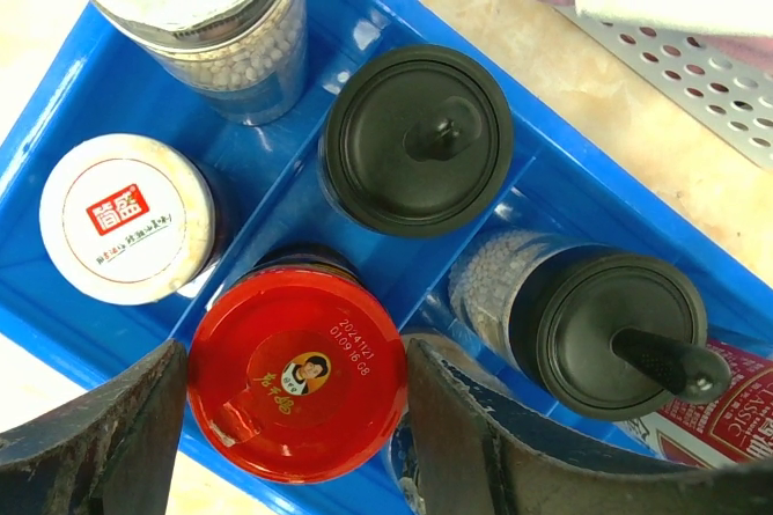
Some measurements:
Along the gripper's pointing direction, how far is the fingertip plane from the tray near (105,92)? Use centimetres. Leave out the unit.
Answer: 11.2
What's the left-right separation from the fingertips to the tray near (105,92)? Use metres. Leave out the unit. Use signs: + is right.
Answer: -0.081
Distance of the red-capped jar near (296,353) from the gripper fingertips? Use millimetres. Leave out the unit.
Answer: 7
